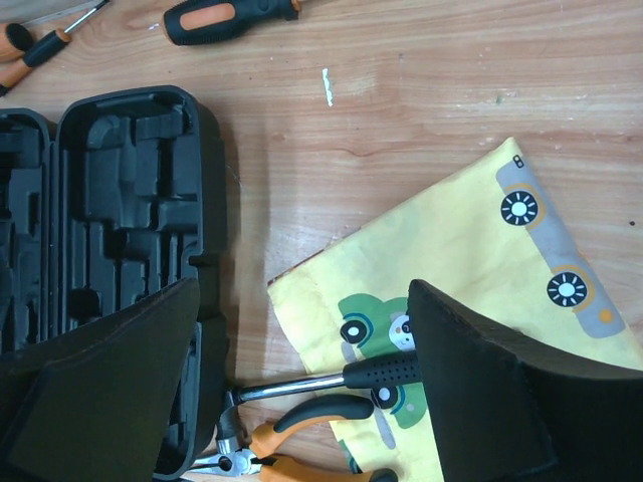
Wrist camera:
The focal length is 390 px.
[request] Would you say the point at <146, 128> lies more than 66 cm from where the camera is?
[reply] Nope
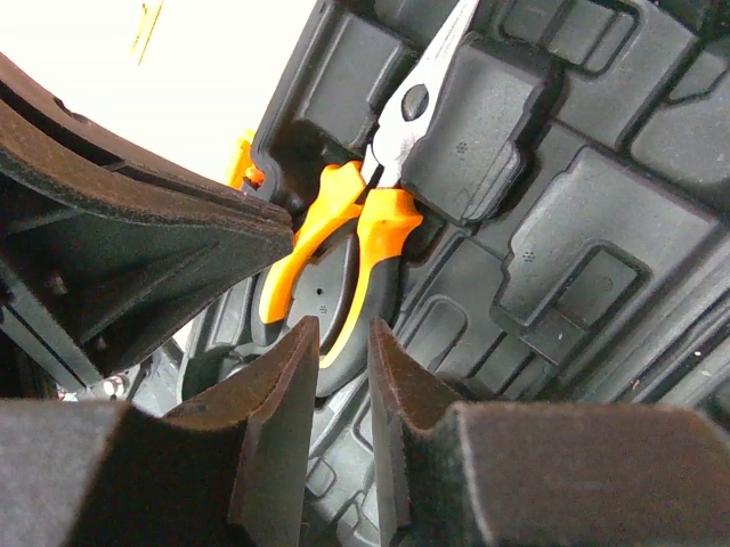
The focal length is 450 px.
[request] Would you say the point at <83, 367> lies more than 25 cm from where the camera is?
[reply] Nope
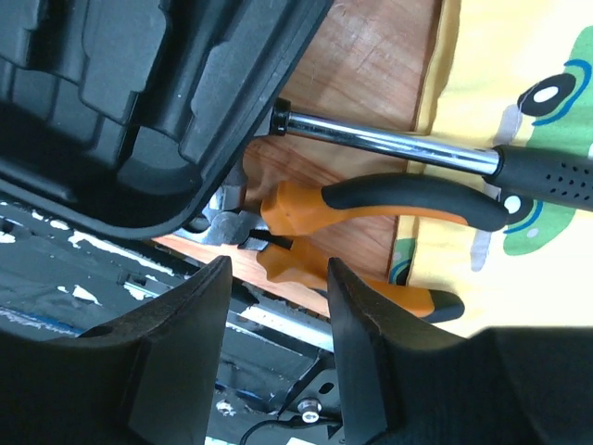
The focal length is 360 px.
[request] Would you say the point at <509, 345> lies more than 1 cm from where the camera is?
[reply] Yep
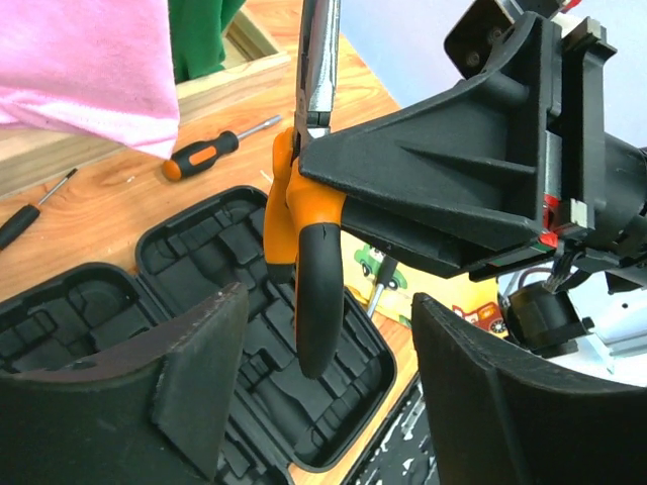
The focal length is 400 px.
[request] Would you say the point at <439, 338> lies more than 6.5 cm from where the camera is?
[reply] Yep
